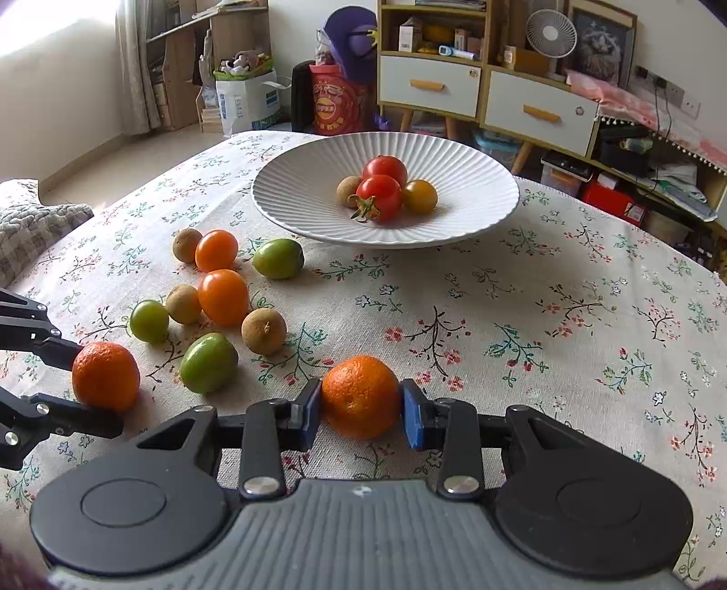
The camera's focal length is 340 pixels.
Which one is farther, camera-wise: point (86, 169) or point (521, 353)?
Point (86, 169).
Which one is farther, camera-wise: point (407, 371) or point (362, 294)?
Point (362, 294).
depth of point (199, 262)
0.218 m.
So how far away from us is point (455, 313) in this picture?
0.201 m.
I want to know how far point (199, 268) is from the camera.
0.221 m.
need distance point (86, 169) to point (199, 268)
2.143 m.
